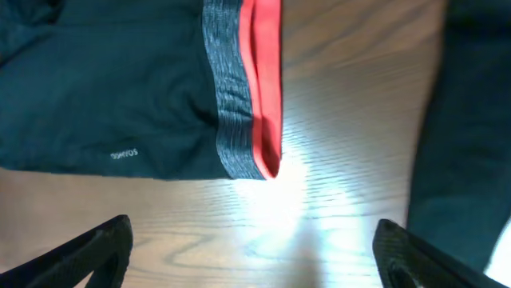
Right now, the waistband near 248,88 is 17.4 centimeters from the gripper tips.
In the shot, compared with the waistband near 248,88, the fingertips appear lower.
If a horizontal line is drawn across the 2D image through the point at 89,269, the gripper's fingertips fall above it.
